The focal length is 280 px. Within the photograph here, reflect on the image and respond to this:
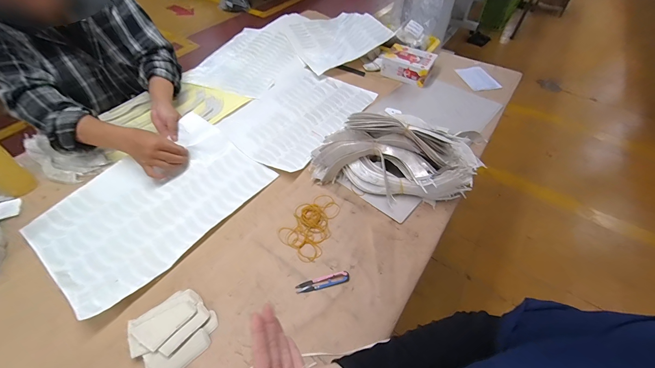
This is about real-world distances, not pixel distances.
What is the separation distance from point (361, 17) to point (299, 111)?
53.3 centimetres

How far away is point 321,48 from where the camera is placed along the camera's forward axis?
3.407 ft

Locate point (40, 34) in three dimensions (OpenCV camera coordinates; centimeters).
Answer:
(-67.8, -35.5, 65.2)

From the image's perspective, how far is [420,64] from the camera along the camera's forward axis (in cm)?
89.2

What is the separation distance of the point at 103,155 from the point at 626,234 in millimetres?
2192

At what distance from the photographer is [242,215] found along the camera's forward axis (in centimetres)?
60.2

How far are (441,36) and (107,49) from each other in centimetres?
226.7

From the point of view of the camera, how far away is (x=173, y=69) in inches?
30.54

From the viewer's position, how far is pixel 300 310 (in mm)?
481

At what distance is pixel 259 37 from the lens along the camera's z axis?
1098 millimetres

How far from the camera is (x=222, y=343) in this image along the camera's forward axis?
45.3 cm

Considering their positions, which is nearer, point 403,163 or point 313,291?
point 313,291

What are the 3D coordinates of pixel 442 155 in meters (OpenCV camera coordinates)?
(0.266, -0.066, 0.637)

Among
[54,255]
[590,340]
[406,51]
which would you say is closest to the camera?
[590,340]

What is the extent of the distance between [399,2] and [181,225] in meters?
1.079

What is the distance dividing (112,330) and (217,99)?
0.644 m

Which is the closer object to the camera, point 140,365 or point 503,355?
point 503,355

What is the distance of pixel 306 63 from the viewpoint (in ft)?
3.261

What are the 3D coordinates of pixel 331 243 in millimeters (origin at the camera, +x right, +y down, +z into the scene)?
(9, 122, 568)

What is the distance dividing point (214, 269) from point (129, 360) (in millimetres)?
176

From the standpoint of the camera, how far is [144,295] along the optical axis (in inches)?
19.41

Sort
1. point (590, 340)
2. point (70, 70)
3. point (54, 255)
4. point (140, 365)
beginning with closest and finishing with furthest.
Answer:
1. point (590, 340)
2. point (140, 365)
3. point (54, 255)
4. point (70, 70)

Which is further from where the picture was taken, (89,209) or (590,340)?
(89,209)
